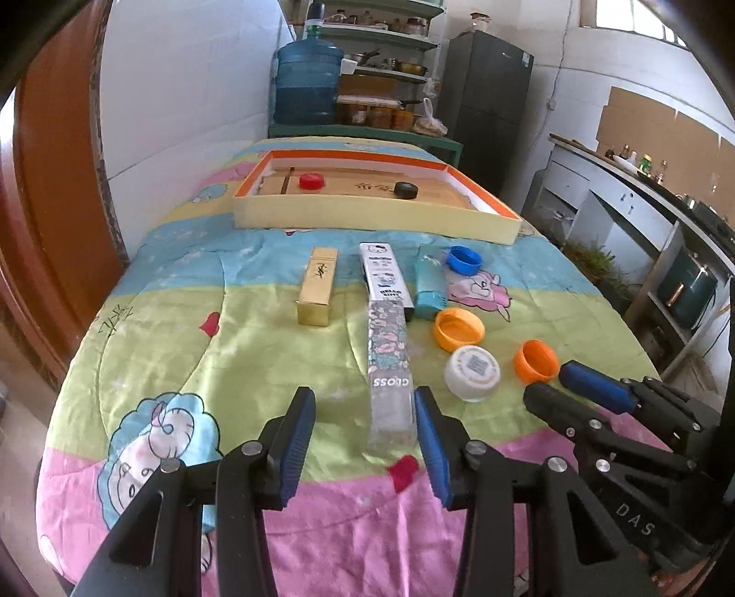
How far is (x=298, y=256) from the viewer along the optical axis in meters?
0.209

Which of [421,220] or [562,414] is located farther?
[421,220]

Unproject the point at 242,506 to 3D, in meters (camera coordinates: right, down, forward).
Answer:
(-0.029, 0.045, 0.052)

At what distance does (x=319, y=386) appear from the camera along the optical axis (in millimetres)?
134

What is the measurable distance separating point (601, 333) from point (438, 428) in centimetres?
22.6

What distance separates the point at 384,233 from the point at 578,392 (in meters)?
0.206

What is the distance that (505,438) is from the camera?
0.121m

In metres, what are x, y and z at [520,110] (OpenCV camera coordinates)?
(1.238, -1.668, 1.515)

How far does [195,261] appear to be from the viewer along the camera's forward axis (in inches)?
7.60

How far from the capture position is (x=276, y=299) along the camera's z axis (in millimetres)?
173

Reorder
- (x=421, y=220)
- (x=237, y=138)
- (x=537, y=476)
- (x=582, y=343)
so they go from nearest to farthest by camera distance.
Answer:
1. (x=537, y=476)
2. (x=582, y=343)
3. (x=421, y=220)
4. (x=237, y=138)

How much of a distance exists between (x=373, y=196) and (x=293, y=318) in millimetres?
217

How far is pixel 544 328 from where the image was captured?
0.613 ft

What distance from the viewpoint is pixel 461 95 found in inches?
57.20

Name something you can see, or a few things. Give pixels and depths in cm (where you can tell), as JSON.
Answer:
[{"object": "tray", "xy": [368, 216], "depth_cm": 24.2}, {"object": "white box", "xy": [385, 274], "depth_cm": 18.9}, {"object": "clear patterned box", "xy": [389, 368]}]

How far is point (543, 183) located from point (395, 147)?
1110 mm

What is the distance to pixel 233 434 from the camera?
0.108m

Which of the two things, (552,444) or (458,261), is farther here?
(458,261)
